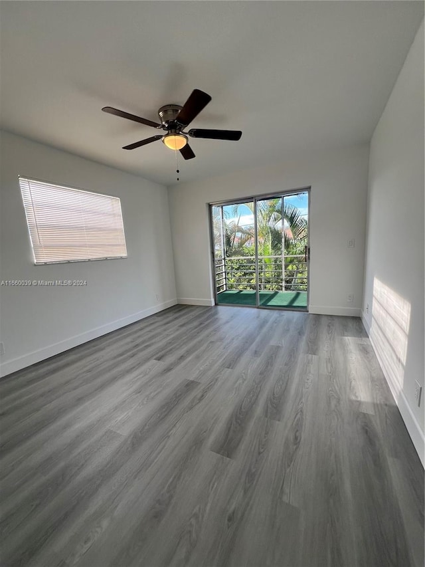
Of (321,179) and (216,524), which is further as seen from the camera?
(321,179)

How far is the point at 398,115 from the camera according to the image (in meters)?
1.84

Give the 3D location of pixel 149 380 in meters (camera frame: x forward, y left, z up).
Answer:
(2.12, 0.61, -0.94)

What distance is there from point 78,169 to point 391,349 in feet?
13.6

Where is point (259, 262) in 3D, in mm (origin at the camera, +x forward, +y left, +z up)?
(4926, -1070, 479)

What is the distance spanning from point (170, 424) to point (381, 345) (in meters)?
2.09

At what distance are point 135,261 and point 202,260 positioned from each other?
4.42 feet

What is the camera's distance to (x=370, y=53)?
158 cm

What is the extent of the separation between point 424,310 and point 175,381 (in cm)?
193

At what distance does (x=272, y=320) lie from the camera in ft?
11.5

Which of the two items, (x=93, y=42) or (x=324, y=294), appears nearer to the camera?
(x=93, y=42)

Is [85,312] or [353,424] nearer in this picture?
[353,424]

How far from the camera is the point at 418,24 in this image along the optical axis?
1.37m

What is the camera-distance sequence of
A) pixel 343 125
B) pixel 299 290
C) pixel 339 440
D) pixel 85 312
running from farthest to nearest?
pixel 299 290, pixel 85 312, pixel 343 125, pixel 339 440

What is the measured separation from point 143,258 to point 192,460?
134 inches

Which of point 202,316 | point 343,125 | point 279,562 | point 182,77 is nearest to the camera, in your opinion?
point 279,562

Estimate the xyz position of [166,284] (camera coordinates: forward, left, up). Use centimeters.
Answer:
(472, 100, -1)

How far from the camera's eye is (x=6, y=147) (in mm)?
2334

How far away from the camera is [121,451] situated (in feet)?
4.53

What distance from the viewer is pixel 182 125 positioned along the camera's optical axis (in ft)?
6.42

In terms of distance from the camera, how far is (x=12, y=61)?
59.2 inches

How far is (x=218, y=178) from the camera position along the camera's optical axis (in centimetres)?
415

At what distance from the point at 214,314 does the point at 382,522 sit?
3254mm
